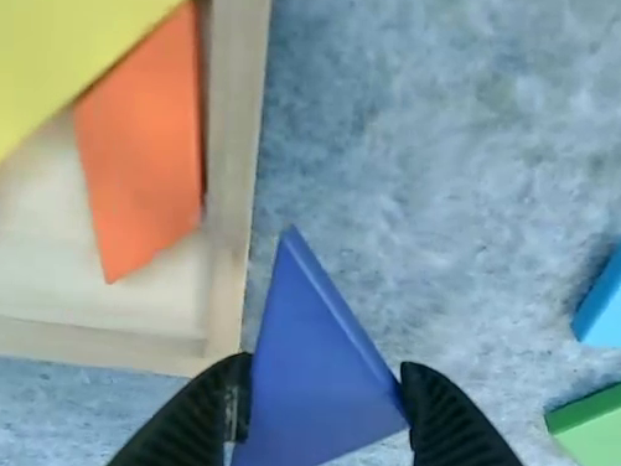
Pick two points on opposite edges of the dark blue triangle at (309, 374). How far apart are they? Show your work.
Actual size ~ 3.1 cm
Opposite edges: (252, 363), (399, 393)
Size in the image = sqrt((399 - 252)**2 + (393 - 363)**2) = 150 px
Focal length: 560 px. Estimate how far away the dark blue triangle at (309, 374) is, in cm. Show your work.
Distance = focal length * actual size / size in the image = 560 * 3.1 / 150 = 11.6 cm
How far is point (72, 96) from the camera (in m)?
0.111
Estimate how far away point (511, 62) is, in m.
0.115
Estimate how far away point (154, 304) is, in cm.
16.0
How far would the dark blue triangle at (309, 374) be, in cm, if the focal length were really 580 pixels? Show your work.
Distance = focal length * actual size / size in the image = 580 * 3.1 / 150 = 12.0 cm
